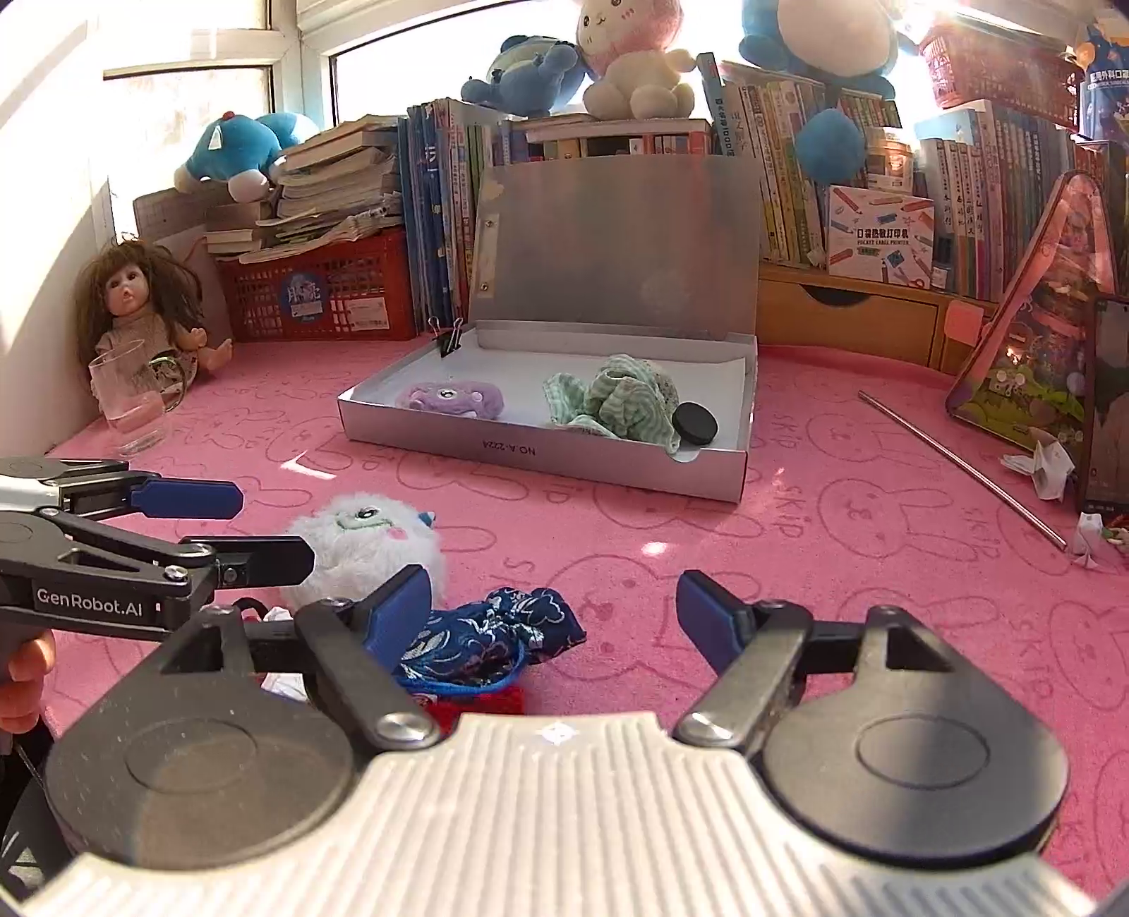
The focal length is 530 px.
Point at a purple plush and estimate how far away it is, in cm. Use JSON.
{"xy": [480, 399], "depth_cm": 38.0}
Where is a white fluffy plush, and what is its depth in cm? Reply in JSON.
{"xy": [362, 539], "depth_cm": 21.9}
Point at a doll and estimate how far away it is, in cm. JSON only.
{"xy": [135, 291], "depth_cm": 48.3}
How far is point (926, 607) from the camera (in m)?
0.207
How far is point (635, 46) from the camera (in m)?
0.489
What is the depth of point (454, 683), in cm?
15.2
